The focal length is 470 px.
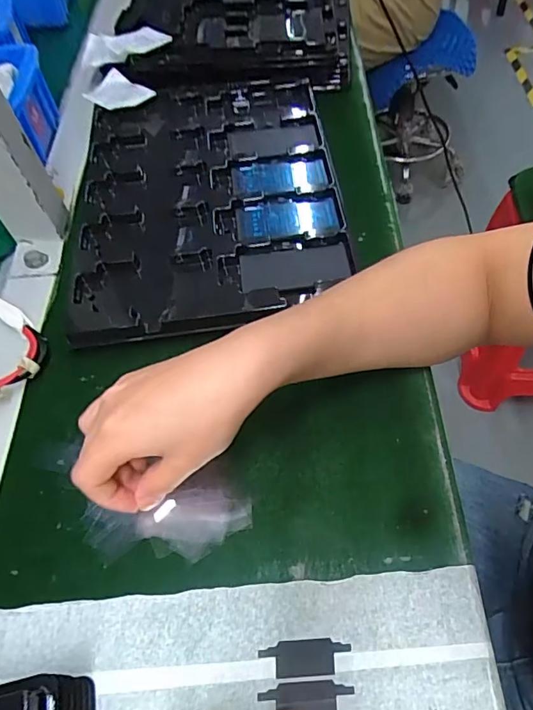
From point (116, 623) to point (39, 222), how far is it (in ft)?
1.096

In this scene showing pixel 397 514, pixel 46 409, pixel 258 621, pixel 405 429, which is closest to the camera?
pixel 258 621

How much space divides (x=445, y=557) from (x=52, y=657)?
0.232m

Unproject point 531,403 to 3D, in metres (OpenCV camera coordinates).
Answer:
(0.647, 0.121, 1.059)

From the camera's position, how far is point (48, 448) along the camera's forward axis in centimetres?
34.5

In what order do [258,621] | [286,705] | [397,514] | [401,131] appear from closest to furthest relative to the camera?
[286,705] < [258,621] < [397,514] < [401,131]

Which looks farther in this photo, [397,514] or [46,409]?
[46,409]

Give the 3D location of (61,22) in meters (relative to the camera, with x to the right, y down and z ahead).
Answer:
(-0.241, -0.396, 0.717)

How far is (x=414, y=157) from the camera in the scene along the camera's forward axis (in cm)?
149.8

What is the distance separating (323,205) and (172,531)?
302 mm

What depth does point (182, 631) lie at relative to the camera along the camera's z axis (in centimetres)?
25.3

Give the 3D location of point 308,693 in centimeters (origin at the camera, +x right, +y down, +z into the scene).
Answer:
(2.1, 18.2, 22.2)

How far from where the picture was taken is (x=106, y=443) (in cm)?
25.6

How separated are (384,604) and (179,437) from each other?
0.150 m

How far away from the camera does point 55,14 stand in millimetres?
708

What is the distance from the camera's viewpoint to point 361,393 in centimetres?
33.8

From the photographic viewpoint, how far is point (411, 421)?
316 millimetres

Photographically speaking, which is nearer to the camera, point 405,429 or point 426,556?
point 426,556

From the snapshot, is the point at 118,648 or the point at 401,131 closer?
the point at 118,648

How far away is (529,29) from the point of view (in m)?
2.031

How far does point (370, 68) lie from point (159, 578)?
1.352m

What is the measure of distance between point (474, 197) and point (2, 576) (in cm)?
166.3

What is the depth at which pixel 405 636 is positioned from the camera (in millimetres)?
231
